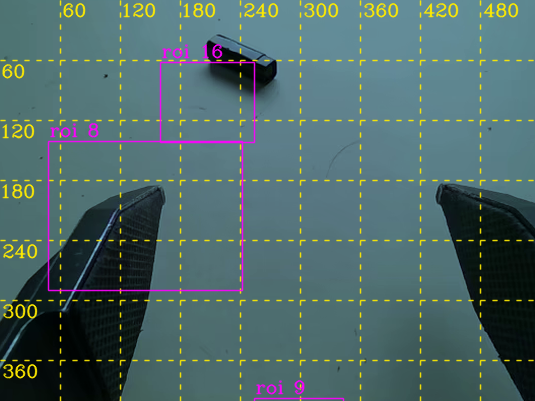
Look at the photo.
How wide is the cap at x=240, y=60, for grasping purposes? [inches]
approx. 0.4 inches
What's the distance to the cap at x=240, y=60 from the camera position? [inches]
approx. 6.7 inches
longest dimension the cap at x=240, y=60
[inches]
approx. 1.4 inches
